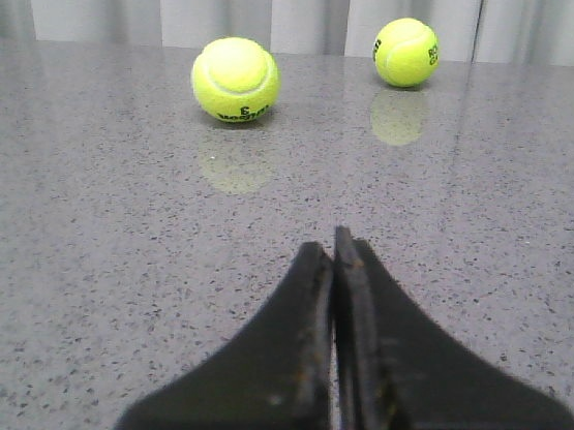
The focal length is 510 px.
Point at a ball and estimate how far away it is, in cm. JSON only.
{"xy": [235, 78], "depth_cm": 37.4}
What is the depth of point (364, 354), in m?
0.080
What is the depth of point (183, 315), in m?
0.213
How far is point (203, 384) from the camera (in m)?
0.064
